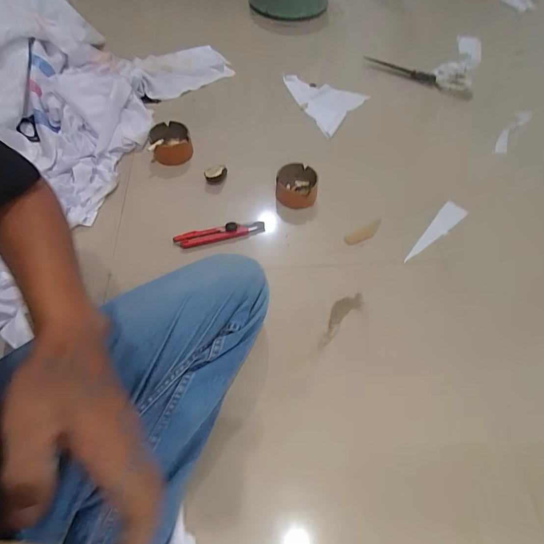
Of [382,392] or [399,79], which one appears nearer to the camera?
[382,392]

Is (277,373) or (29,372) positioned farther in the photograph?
(277,373)

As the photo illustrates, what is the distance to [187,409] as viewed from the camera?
44.6 cm

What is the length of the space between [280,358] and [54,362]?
371 millimetres

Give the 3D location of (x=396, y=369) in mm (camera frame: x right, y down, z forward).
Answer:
(204, 160, 585)

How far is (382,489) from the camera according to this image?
521mm

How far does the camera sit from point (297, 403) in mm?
547

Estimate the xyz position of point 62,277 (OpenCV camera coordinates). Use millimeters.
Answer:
(-175, 5, 311)

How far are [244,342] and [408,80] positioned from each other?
882 millimetres

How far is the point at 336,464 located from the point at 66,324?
42.3 cm

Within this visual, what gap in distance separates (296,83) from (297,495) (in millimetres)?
916

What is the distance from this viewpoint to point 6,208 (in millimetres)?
321

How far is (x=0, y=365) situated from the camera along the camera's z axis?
0.429m

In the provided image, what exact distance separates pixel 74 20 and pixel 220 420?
3.499ft

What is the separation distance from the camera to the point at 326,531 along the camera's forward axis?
0.479 m

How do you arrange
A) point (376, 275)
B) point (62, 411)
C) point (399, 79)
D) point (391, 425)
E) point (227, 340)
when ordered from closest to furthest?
point (62, 411) → point (227, 340) → point (391, 425) → point (376, 275) → point (399, 79)

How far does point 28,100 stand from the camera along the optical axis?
763 mm

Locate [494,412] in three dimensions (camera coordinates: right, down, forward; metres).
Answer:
(0.345, 0.219, 0.550)

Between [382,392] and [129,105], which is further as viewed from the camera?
[129,105]

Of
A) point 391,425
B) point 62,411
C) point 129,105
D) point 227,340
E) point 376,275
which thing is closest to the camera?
point 62,411

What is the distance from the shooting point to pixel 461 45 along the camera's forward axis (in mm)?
1122

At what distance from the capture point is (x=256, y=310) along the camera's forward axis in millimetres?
501

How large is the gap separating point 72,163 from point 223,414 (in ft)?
1.886
